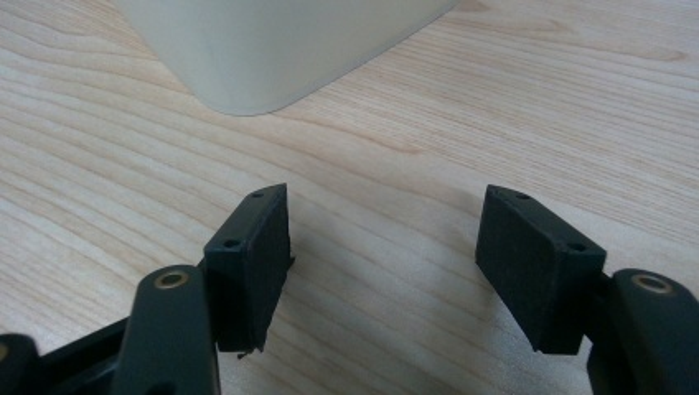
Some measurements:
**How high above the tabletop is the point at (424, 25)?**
0 inches.

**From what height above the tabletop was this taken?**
4 inches.

